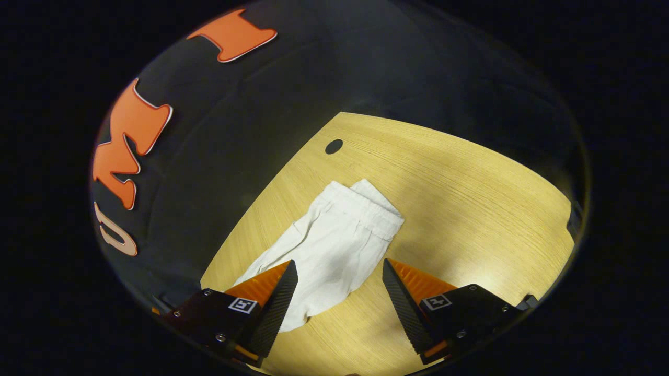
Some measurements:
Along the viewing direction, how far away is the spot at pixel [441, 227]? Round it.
19 cm from the camera.
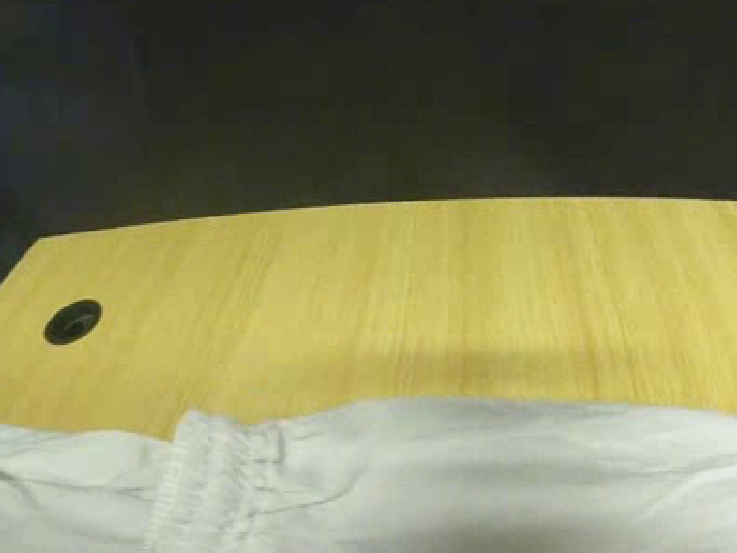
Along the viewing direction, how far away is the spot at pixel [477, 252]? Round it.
46 cm from the camera.
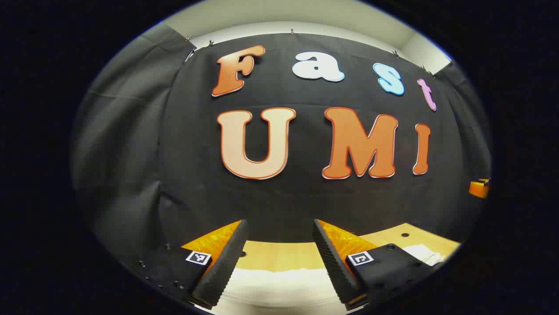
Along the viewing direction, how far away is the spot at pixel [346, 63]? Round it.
57 cm from the camera.
